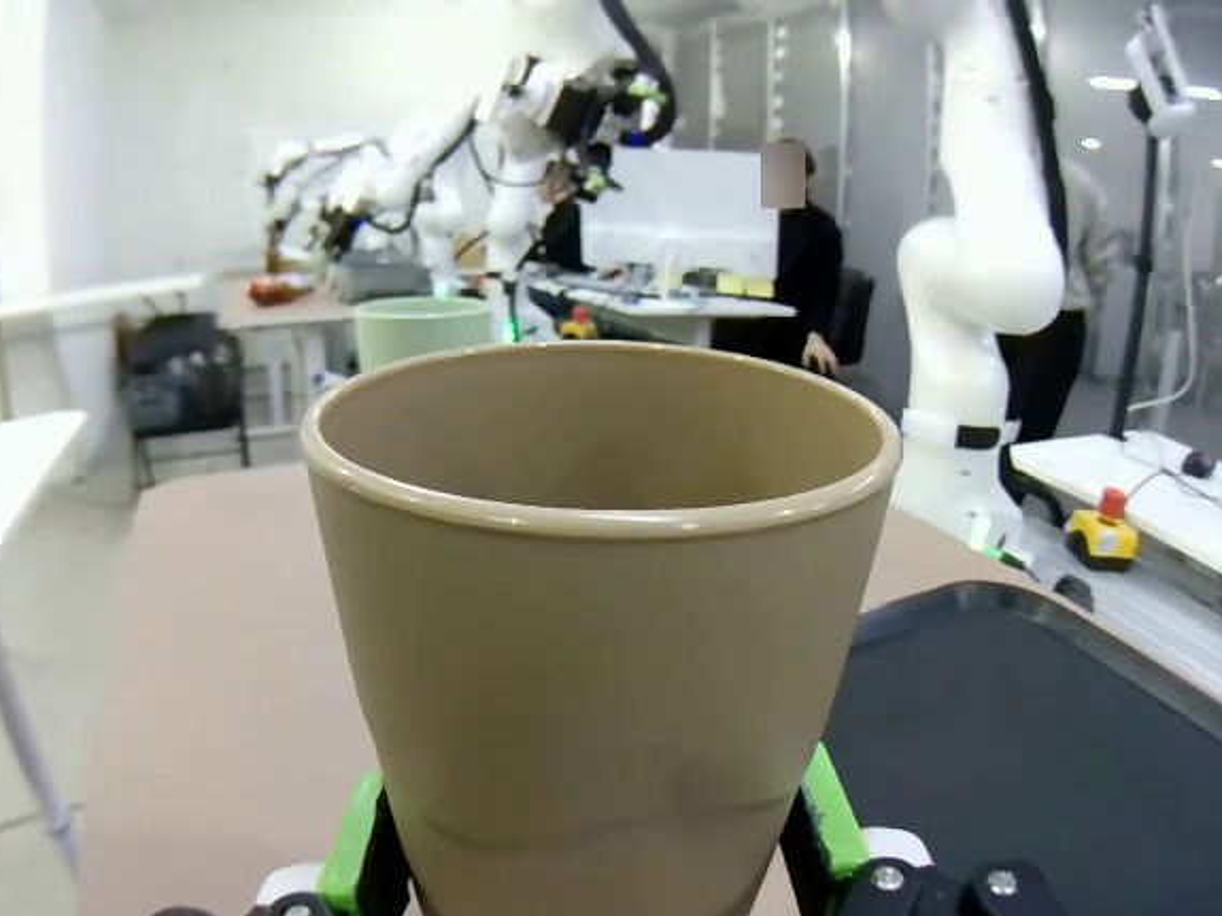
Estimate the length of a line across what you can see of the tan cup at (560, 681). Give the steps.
True span ≈ 5.8 cm
Opposite edges: (355, 681), (838, 681)
Span in pixels = 838 − 355 = 483 px
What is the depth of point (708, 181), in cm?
202.1
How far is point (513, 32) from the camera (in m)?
4.44
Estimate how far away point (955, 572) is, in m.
0.49
